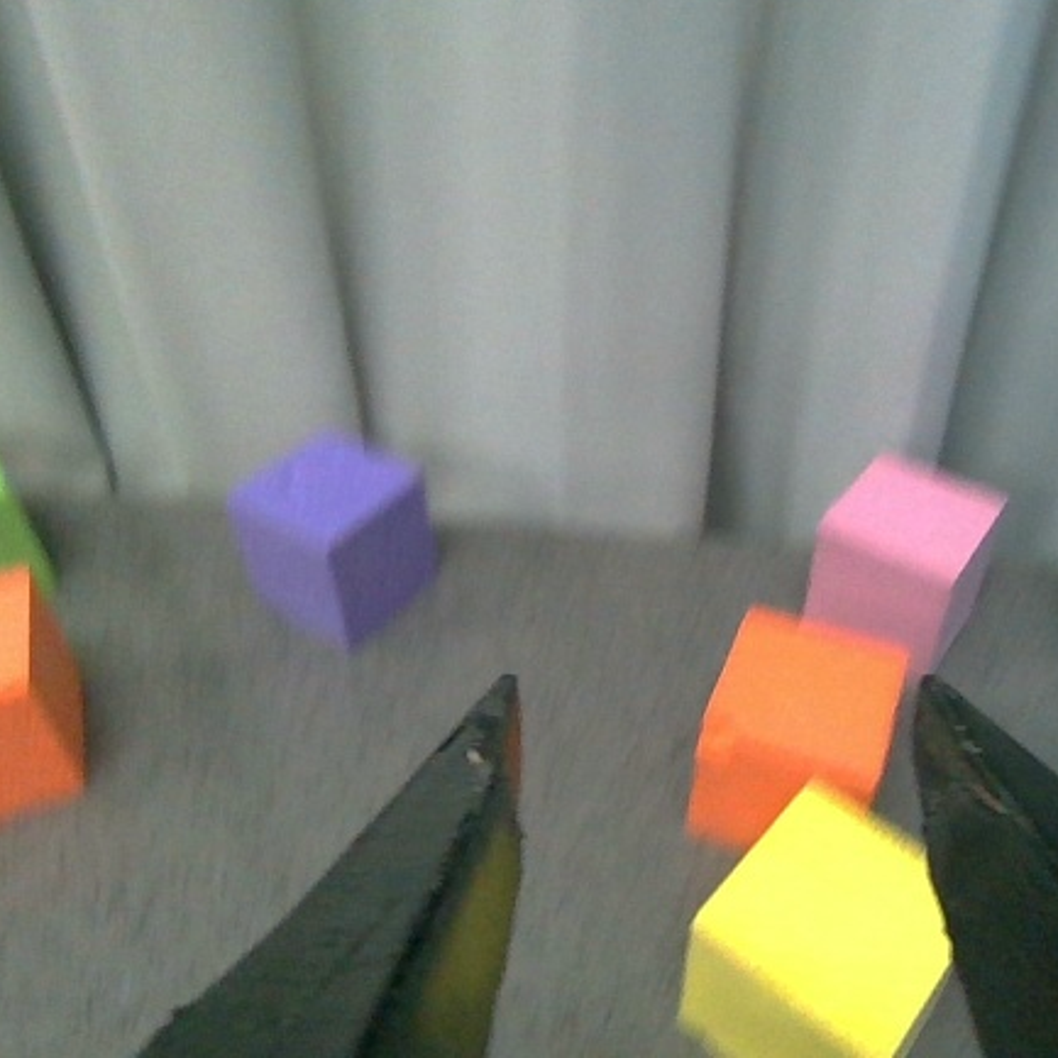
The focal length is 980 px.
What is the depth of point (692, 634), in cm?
42.6
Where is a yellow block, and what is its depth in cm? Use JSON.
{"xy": [814, 944], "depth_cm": 25.2}
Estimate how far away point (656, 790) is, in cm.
36.2
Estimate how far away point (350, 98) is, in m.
0.386
